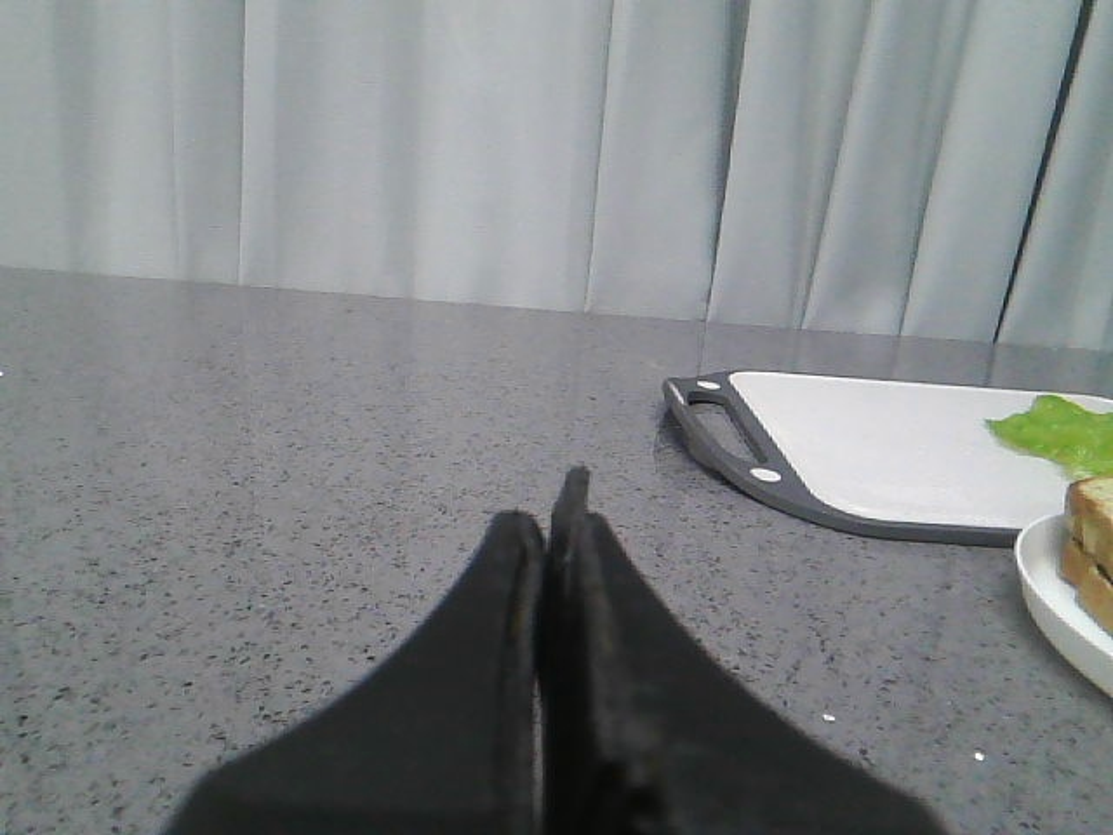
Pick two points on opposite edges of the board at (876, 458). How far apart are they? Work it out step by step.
Real span ≈ 20.9 cm
Edge pixels: (686, 444), (1062, 473)
Span in the image = sqrt((1062 - 686)^2 + (473 - 444)^2) = 377 px
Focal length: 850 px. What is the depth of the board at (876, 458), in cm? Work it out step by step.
Depth = focal length * real span / span in the image = 850 * 20.9 / 377 = 47.1 cm
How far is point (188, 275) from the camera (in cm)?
77.1
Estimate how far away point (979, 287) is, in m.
0.800
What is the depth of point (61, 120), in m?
0.723
